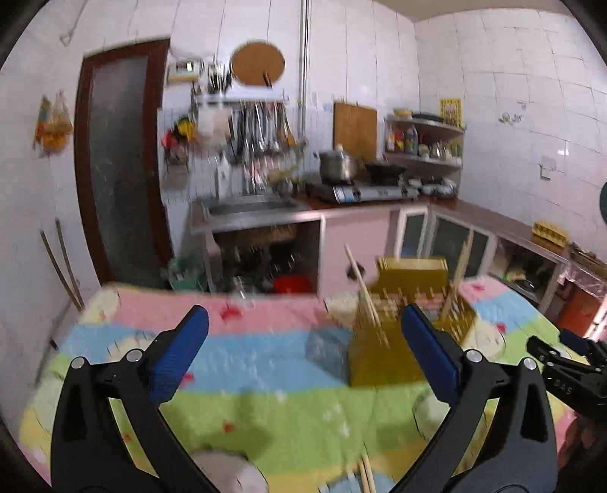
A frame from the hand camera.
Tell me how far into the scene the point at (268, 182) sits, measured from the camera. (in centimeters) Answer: 148.2 cm
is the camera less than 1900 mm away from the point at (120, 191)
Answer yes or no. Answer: Yes
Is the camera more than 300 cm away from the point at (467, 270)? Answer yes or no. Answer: No
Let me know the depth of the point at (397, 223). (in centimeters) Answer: 141.3 cm
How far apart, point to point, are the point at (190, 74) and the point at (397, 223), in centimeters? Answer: 160.1 cm
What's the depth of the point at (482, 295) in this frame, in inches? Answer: 17.1 in
